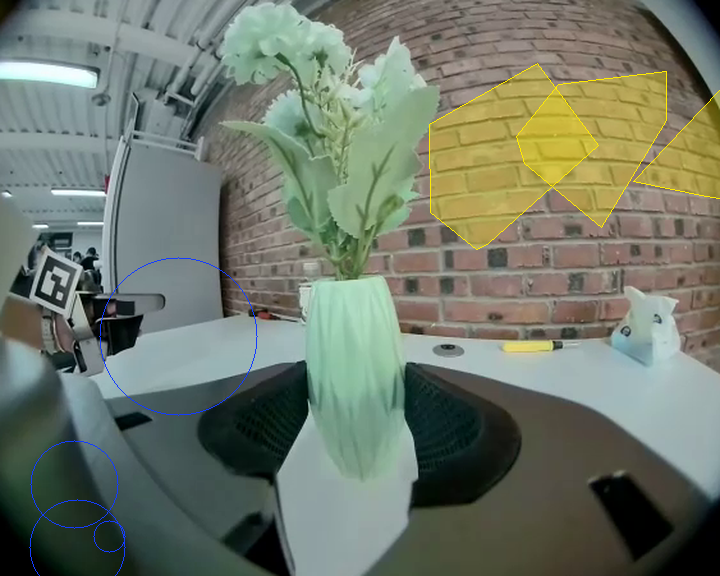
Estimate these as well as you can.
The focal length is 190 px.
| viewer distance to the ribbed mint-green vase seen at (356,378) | 3.3 inches |
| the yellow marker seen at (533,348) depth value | 10.4 inches |
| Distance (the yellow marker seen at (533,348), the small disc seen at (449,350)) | 6.0 inches |
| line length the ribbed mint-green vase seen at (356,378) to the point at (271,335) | 18.0 inches |
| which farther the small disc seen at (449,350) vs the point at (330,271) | The point at (330,271) |
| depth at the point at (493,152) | 12.4 inches |
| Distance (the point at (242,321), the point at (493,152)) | 33.5 inches |
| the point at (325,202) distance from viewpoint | 3.1 inches |
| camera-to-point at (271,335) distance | 18.6 inches |
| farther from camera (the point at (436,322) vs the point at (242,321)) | The point at (242,321) |
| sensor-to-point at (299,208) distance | 3.3 inches |
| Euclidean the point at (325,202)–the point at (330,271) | 19.6 inches |
